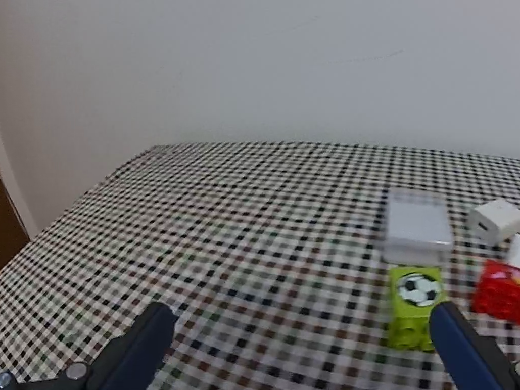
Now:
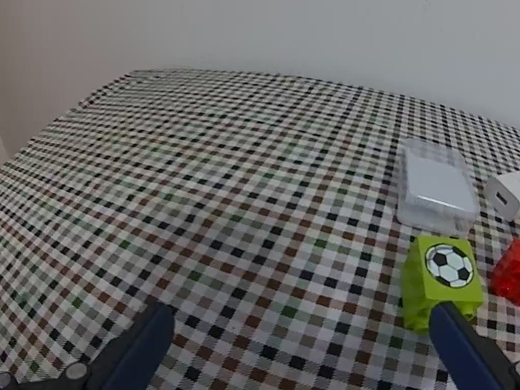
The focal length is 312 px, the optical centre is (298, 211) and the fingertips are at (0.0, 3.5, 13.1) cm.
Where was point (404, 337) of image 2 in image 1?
[388, 354]
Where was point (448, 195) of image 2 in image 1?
[427, 232]
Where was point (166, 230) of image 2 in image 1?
[191, 283]
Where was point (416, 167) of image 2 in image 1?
[397, 212]
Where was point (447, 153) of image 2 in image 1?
[433, 195]
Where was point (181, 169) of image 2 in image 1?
[200, 234]
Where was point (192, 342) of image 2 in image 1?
[213, 367]
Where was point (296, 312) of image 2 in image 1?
[296, 340]
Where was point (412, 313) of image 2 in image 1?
[392, 334]
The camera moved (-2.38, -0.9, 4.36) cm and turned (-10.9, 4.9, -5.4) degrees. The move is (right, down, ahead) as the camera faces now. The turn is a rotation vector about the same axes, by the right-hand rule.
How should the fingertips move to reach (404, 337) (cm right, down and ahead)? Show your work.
In image 1: (388, 354)
Lens distortion: large, but it has little effect on this depth
With the camera's turn undone = (388, 354) rotated by (10.9, -4.9, 5.4) degrees = (345, 291)
Parallax in x = 345 - 404 = -59 px
Pixels from centre = 345 - 298 = 47 px
Depth = (focal length × move right - pixels from centre × move ahead) / parallax = (312 × (-2.38) - 47 × 4.36) / (-59) = (-742.56 - 204.92) / (-59) = -947.48 / (-59) = 16.1 cm
Right of the camera ≈ 6.1 cm
Down from the camera ≈ 7.2 cm
From the fingertips = (right, down, depth) - fingertips = (6.1, 7.2, 16.1) - (0.0, 3.5, 13.1) = (6.1, 3.7, 3.0) cm
Between the fingers? no
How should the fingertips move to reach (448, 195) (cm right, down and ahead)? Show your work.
In image 1: (427, 232)
Lens distortion: too large to triangulate
Depth by eye ≈ 20.4 cm
Right of the camera ≈ 10.8 cm
Down from the camera ≈ -1.2 cm
From the fingertips = (right, down, depth) - fingertips = (10.8, -1.2, 20.4) - (0.0, 3.5, 13.1) = (10.8, -4.7, 7.3) cm
Between the fingers? no
